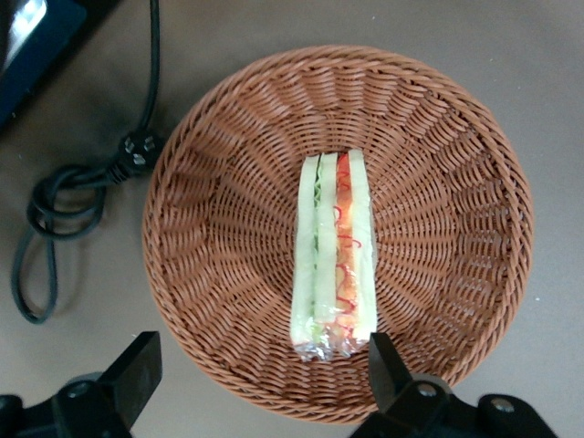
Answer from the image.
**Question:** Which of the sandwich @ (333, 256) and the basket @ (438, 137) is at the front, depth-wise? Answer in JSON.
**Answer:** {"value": "sandwich"}

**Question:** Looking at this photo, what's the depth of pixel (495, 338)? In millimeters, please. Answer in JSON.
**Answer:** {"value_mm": 271}

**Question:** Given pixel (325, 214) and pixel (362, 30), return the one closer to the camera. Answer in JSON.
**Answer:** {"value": "pixel (325, 214)"}

